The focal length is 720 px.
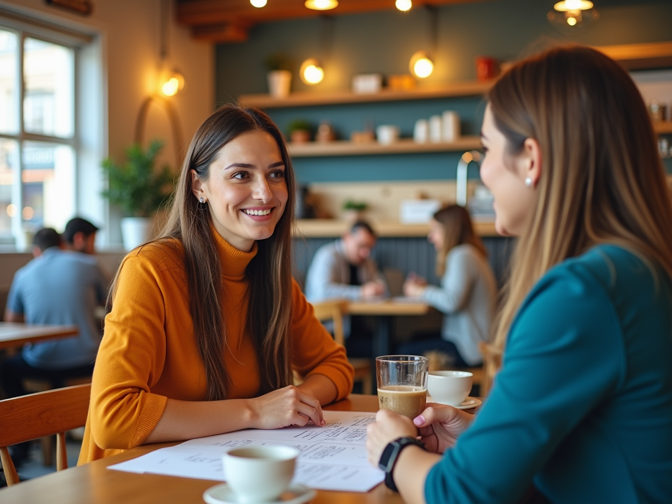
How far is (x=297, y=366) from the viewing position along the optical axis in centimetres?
184

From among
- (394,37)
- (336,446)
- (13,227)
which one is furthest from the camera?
(394,37)

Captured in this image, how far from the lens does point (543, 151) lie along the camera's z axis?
0.96 metres

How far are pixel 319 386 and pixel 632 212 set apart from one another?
35.7 inches

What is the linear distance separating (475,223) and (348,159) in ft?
4.73

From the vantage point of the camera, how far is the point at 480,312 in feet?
14.2

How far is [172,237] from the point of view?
1674 mm

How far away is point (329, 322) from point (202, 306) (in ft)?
10.7

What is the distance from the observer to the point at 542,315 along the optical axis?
860 millimetres

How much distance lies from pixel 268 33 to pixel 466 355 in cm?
405

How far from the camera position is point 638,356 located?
857 millimetres

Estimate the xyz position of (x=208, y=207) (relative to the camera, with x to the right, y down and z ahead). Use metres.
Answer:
(-0.31, -0.11, 1.75)

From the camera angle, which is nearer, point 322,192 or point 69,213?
point 69,213

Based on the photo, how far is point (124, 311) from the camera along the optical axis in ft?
4.59

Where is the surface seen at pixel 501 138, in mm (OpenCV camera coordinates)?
(233, -161, 1019)

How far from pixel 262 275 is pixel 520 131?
94cm

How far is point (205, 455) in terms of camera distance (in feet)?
3.88

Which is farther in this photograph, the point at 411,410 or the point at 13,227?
the point at 13,227

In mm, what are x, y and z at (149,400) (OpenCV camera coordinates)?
(-338, 270, 1309)

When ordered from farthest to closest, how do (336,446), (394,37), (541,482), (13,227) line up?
(394,37)
(13,227)
(336,446)
(541,482)

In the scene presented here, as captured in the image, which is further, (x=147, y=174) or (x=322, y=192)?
(x=322, y=192)

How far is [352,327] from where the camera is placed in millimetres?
5047

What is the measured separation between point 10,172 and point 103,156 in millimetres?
752
